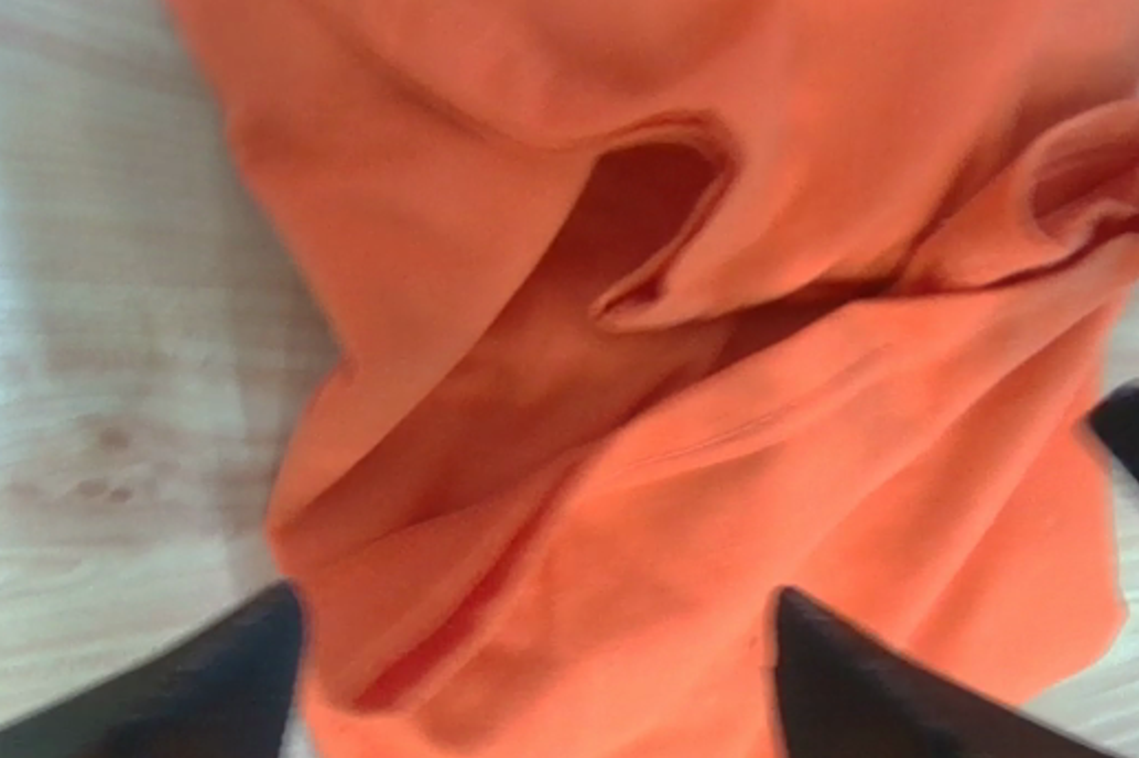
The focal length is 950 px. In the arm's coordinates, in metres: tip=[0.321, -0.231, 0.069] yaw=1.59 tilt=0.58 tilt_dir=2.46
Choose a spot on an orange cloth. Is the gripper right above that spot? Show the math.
Orange cloth: at (725, 210)
Spot straight below the gripper: (459, 505)
Error right in the picture ~ 0.039 m
Error up in the picture ~ 0.056 m
Picture right, in the arm's axes = (cos(yaw), sin(yaw)) = (cos(1.59), sin(1.59)) = (-0.019, 1.000)
Picture up, in the arm's axes = (-sin(yaw), cos(yaw)) = (-1.000, -0.019)
Move = error right * picture right + error up * picture up = 0.039 * (-0.019, 1.000) + 0.056 * (-1.000, -0.019) = (-0.057, 0.038) m
New position = tip + move = (0.321, -0.231) + (-0.057, 0.038) = (0.264, -0.193) m
Length of the move = sqrt((-0.057)**2 + 0.038**2) = 0.069 m
Lined up (within 0.02 m)? 0.069 >= 0.02, so no
